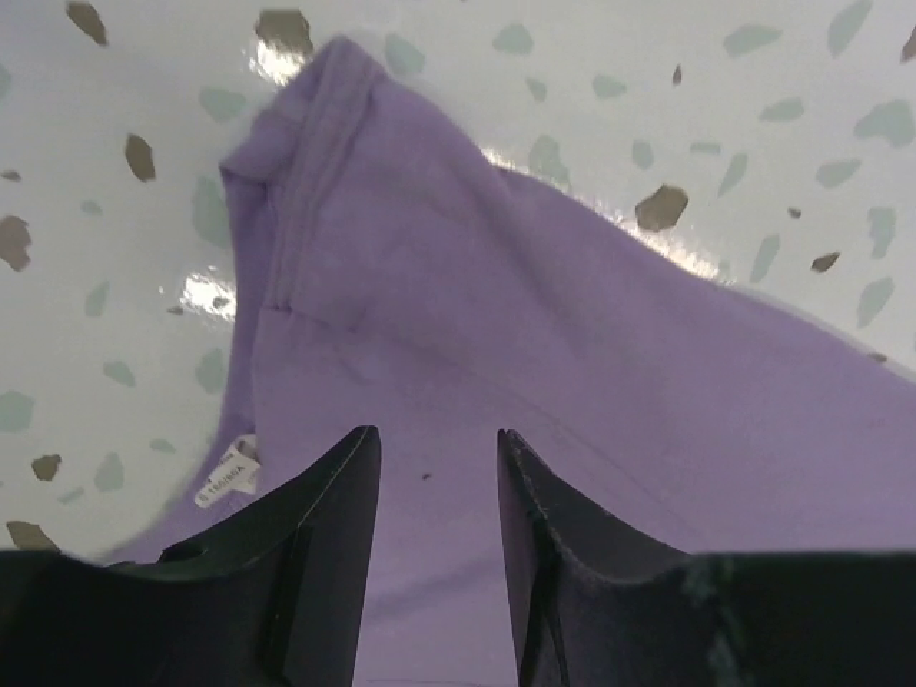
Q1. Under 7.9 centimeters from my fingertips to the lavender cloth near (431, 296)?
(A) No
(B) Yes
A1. B

